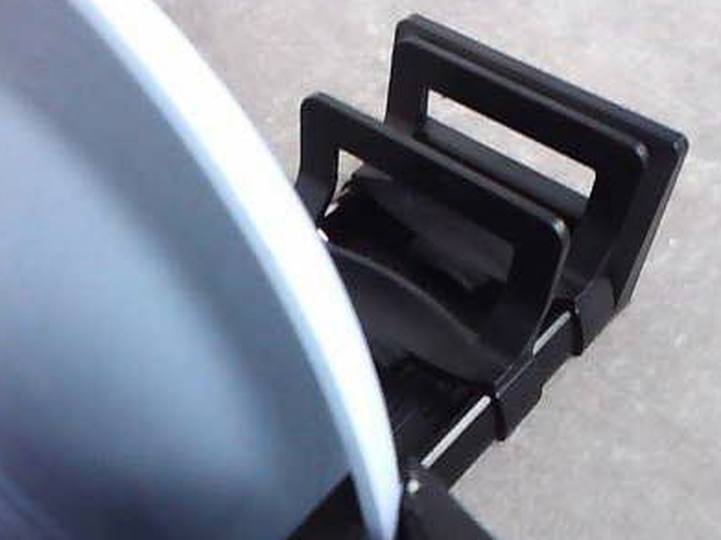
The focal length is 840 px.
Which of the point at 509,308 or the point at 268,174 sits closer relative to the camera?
the point at 268,174

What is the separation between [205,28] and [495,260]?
259 mm

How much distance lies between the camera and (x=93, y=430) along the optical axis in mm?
158

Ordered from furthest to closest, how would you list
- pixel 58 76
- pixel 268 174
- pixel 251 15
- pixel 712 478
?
pixel 251 15, pixel 712 478, pixel 58 76, pixel 268 174

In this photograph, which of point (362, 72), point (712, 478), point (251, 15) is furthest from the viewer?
point (251, 15)

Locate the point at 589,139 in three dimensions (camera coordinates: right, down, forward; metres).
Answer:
(0.078, -0.045, 0.288)

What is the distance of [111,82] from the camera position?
0.405 feet

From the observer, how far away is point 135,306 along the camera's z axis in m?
0.14

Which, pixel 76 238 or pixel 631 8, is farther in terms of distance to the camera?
pixel 631 8

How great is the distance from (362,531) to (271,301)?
37 millimetres

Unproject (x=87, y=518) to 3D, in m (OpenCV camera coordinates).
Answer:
(-0.055, 0.051, 0.170)

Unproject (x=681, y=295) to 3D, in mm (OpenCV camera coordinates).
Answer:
(130, 10, 336)

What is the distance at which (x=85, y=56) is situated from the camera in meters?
0.12

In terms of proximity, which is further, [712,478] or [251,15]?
[251,15]

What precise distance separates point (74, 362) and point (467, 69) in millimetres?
206

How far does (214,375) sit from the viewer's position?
0.451 ft

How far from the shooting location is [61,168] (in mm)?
137

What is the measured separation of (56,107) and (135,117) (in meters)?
0.02

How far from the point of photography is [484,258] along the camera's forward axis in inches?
11.89

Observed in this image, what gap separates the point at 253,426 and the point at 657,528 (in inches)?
6.99

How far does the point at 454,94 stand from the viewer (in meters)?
0.32

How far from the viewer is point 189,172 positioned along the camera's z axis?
0.400 feet

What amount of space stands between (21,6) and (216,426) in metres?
0.07
